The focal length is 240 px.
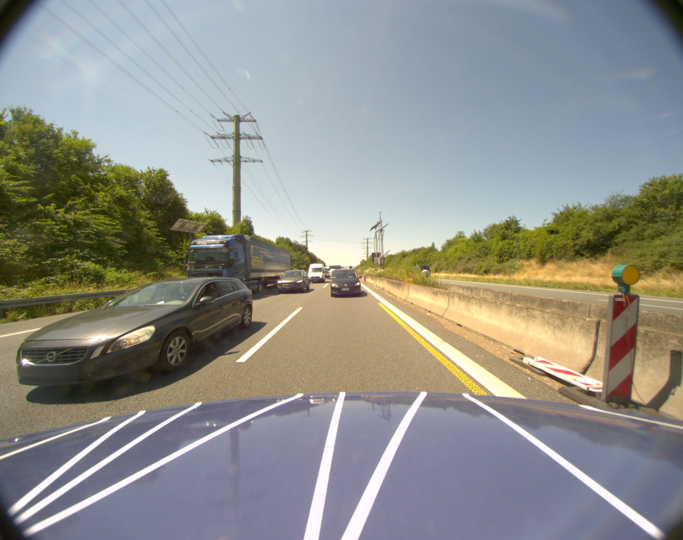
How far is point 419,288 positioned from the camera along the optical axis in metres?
10.0

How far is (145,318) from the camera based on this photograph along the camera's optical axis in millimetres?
4041

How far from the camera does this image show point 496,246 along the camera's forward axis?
4285 cm

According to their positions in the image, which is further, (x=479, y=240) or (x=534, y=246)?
(x=479, y=240)

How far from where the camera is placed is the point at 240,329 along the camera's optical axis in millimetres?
6228

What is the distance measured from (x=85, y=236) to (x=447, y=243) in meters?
71.7

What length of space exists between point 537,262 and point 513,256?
5.37m

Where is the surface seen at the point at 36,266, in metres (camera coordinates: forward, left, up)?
(12.16, 15.53, 0.29)

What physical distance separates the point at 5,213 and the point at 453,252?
214 feet

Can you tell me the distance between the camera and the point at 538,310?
5945 mm

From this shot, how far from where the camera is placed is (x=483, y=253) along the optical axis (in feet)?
154

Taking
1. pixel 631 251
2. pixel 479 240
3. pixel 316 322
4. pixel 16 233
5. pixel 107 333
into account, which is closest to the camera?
pixel 107 333

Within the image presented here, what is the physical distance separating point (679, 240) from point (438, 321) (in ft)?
85.1

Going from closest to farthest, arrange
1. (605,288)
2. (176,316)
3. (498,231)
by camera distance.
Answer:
1. (176,316)
2. (605,288)
3. (498,231)

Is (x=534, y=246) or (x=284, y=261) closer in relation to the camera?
(x=284, y=261)

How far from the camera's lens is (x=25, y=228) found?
13106 mm

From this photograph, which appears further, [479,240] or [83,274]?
[479,240]

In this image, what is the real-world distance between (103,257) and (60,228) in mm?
2625

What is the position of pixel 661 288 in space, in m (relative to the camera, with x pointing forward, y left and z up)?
(15.87, -21.12, -1.06)

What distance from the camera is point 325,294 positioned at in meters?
16.2

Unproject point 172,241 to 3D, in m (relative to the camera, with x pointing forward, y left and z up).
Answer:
(27.79, 19.71, 3.58)

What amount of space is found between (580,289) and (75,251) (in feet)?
125

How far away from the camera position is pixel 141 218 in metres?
21.7
